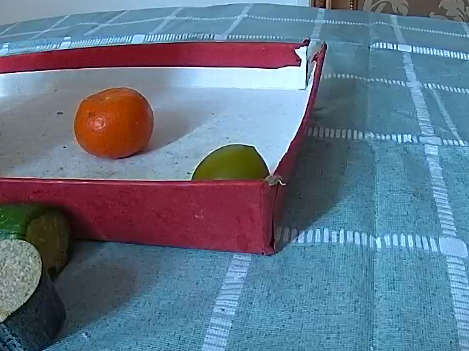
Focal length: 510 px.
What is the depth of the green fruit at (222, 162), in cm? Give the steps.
Real size ≈ 2.7 cm
Endpoints: (200, 162), (264, 162)
Size in pixels = 264 - 200 = 64 px
Depth = focal length × real size / size in pixels = 510 × 2.7 / 64 = 21.5 cm
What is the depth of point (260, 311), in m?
0.186
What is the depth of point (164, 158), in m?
0.277
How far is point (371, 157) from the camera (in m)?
0.281
